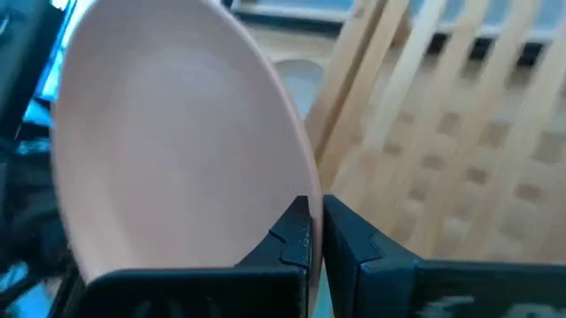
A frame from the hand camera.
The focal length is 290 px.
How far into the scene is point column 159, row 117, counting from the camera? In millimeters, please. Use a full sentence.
From the lens, point column 159, row 117 is about 164 mm away.

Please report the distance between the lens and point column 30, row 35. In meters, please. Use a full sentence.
Point column 30, row 35 has a depth from the camera of 0.669 m.

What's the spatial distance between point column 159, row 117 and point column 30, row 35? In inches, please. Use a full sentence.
The distance separating point column 159, row 117 and point column 30, row 35 is roughly 30.8 in.

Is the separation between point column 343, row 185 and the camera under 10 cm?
no

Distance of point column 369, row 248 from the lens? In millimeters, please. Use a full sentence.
In this image, the depth of point column 369, row 248 is roughly 66 mm.

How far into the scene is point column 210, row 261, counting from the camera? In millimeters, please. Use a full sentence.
From where the picture was taken, point column 210, row 261 is about 153 mm away.

